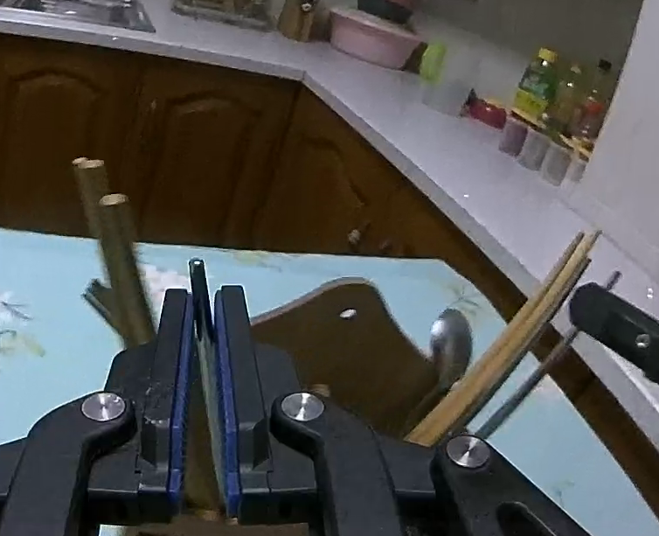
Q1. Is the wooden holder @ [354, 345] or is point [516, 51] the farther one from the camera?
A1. Point [516, 51].

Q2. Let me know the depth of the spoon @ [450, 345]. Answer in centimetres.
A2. 25.5 cm.

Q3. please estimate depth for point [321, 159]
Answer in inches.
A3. 43.4 in.

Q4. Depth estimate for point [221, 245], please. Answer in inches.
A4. 54.2 in.

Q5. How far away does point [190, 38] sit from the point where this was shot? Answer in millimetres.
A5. 1105 mm.

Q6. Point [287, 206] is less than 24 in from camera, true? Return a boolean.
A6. False

